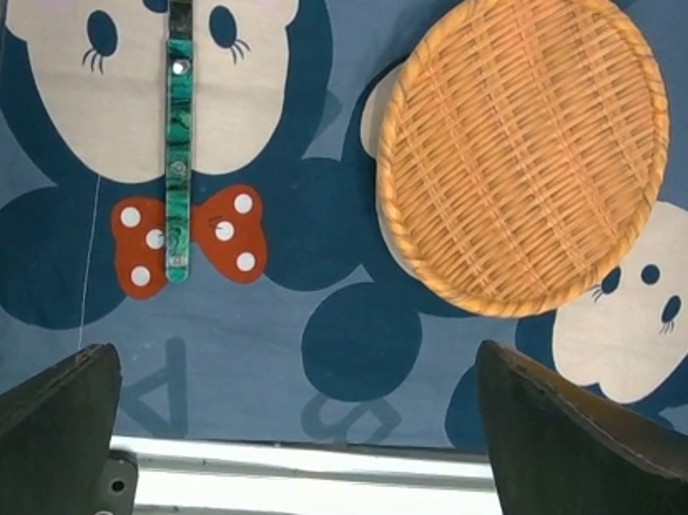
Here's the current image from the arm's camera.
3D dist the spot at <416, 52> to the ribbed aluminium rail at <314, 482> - 24.5 centimetres
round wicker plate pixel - <524, 147>
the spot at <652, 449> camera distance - 8.7 centimetres
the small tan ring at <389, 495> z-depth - small tan ring not visible
